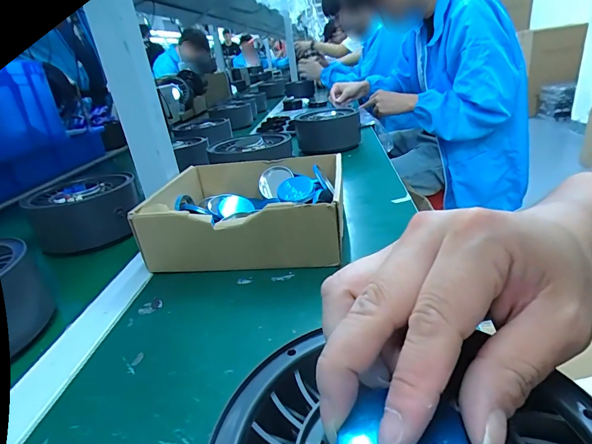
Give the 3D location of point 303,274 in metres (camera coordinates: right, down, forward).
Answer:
(0.007, 0.051, 0.360)

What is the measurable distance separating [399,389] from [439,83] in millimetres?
1178

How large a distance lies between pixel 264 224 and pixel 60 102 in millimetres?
900

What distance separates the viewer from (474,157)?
3.876ft

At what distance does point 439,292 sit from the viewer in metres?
0.130

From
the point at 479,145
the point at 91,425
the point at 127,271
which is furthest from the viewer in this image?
the point at 479,145

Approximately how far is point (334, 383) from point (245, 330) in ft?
0.563

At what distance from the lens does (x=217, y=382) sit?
0.249 m

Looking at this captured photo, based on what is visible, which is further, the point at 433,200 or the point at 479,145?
the point at 433,200

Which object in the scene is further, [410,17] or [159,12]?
[159,12]

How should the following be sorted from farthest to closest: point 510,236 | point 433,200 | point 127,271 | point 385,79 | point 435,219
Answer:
point 385,79 > point 433,200 > point 127,271 > point 435,219 > point 510,236

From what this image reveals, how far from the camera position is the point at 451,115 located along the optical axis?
106.1 centimetres

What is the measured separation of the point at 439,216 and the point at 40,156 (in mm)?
910

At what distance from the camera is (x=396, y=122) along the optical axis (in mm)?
1624

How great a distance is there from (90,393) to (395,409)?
22.7 centimetres

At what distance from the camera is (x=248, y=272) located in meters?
0.374

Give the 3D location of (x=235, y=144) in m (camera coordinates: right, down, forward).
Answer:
(-0.104, -0.133, 0.638)

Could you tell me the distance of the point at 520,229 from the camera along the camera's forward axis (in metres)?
0.137

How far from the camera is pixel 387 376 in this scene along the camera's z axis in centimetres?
14.8

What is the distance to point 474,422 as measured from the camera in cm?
11.8

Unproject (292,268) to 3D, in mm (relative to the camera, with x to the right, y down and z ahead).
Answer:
(-4, 47, 368)

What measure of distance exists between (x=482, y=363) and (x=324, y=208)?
21.7cm

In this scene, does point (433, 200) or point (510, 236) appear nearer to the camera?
point (510, 236)
